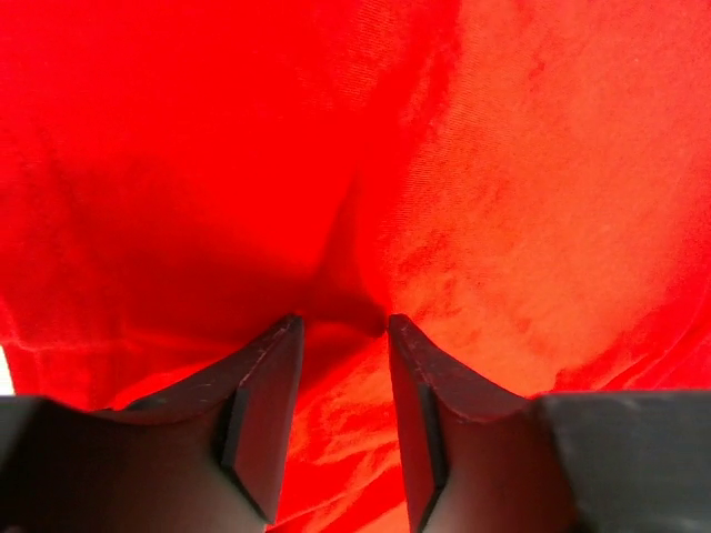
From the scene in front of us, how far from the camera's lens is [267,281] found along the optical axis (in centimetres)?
13.2

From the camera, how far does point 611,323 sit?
0.808 ft

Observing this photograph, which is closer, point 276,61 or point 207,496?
point 207,496

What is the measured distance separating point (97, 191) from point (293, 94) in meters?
0.053

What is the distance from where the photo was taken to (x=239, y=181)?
11.4cm

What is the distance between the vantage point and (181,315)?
126 millimetres

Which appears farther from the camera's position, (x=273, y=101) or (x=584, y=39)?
(x=584, y=39)

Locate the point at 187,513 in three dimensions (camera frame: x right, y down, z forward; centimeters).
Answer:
(-2.4, 3.4, 6.1)

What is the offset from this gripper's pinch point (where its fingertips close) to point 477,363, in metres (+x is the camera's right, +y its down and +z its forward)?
(0.060, 0.025, 0.049)

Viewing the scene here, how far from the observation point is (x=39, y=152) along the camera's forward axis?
3.63 inches

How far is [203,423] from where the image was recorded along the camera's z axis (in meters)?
0.062

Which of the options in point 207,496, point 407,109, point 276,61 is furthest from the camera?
point 407,109

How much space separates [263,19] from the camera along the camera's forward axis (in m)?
0.097

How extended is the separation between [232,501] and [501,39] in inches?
5.34

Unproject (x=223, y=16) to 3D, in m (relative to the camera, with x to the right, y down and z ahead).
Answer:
(-0.029, -0.056, 0.093)

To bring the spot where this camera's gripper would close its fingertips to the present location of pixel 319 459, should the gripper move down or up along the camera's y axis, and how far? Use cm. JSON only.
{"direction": "down", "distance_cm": 5.9}

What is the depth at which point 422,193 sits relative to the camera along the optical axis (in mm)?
138

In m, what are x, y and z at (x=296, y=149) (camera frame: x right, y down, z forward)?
(-0.017, -0.033, 0.117)

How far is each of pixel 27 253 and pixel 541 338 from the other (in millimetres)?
207

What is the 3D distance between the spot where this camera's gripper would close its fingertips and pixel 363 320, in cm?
0.8

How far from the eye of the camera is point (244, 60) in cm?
10.0

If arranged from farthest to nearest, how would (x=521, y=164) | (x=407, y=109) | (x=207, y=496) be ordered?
(x=521, y=164)
(x=407, y=109)
(x=207, y=496)

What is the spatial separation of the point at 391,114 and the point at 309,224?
1.56 inches

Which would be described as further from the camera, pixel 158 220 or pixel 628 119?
pixel 628 119

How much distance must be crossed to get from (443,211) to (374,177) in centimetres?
2.9

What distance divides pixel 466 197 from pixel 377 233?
0.036 m

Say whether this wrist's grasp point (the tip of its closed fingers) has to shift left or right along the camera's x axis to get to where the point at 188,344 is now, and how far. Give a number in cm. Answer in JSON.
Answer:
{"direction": "left", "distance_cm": 4.5}
